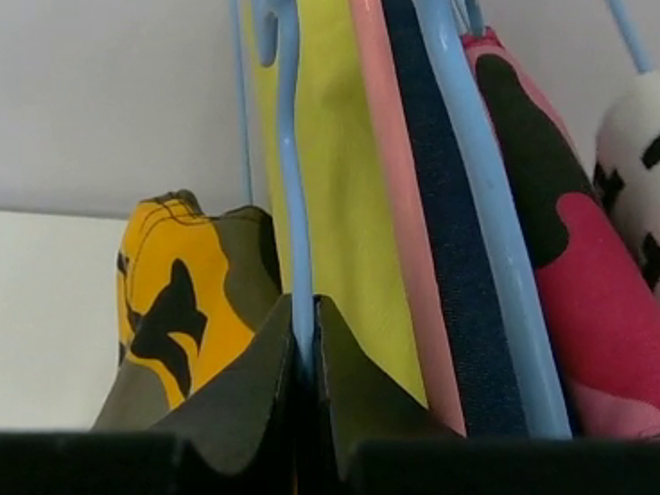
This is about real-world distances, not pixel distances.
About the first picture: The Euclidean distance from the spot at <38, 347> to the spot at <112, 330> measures 0.056 meters.
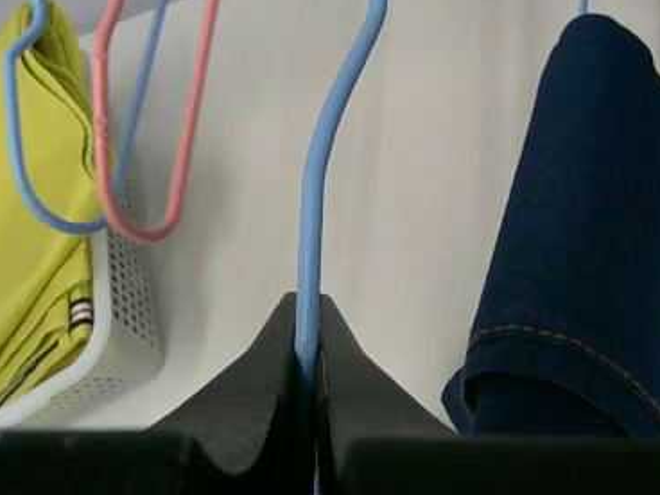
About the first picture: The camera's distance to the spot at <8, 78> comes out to 0.498 meters.
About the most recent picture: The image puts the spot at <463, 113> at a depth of 0.524 meters.
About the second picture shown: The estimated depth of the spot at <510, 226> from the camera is 0.242 meters.
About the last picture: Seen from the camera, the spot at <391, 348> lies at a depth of 0.476 meters.
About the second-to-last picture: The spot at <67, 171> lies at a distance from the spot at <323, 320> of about 0.503 meters.
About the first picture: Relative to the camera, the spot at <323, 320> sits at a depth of 0.128 meters.
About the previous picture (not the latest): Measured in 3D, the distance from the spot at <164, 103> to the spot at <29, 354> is 0.212 meters.
